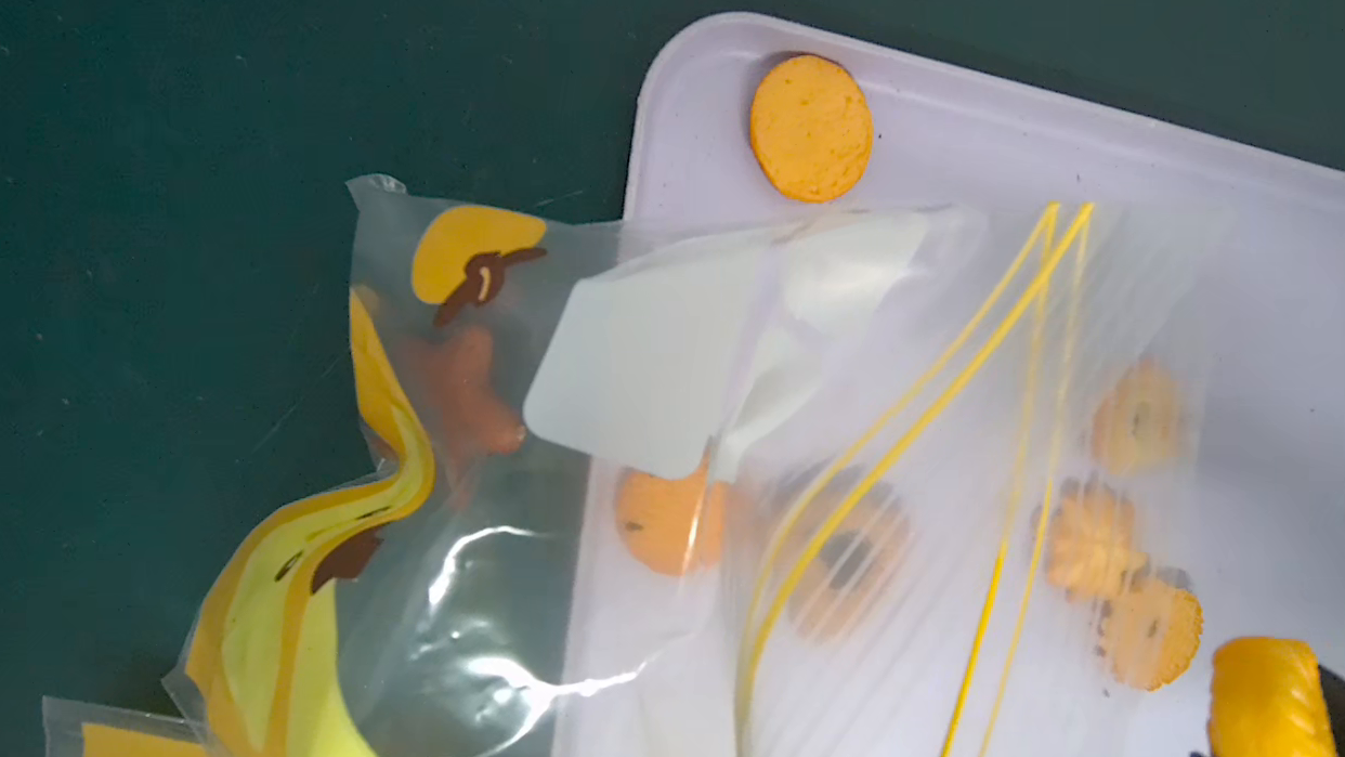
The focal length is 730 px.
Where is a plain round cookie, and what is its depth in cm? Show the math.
Location: (808, 116)
Edge pixels: (756, 157), (865, 102)
Apparent size = √((865 − 756)² + (157 − 102)²) = 122 px
Real size ≈ 4.0 cm
Distance = focal length × real size / apparent size = 730 × 4.0 / 122 = 23.9 cm
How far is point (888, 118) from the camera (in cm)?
24.7
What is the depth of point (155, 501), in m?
0.213
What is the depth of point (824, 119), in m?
0.236
